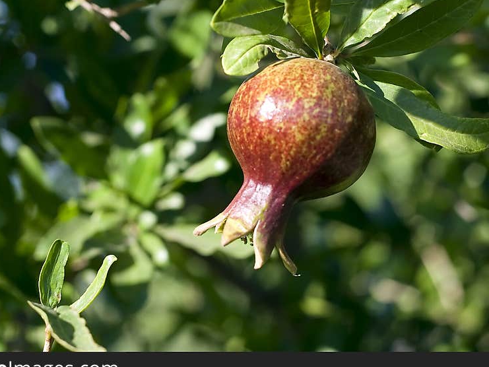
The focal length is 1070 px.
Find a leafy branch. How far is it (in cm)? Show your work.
Position in the image: (66, 314)
Endpoints: (61, 240), (70, 350)
Size in the image = sqrt((70 - 61)^2 + (350 - 240)^2) = 110 px
Real size ≈ 4.2 cm
Depth = focal length * real size / size in the image = 1070 * 4.2 / 110 = 40.9 cm
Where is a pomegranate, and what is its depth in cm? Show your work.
Position in the image: (291, 147)
Endpoints: (243, 240), (334, 66)
Size in the image = sqrt((334 - 243)^2 + (240 - 66)^2) = 196 px
Real size ≈ 7.5 cm
Depth = focal length * real size / size in the image = 1070 * 7.5 / 196 = 40.9 cm
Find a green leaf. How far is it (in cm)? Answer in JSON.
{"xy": [387, 6], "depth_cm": 43.6}
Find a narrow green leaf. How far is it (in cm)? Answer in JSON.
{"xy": [427, 24], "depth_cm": 43.9}
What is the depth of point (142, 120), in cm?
64.9
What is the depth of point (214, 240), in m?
0.619
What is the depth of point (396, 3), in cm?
43.5
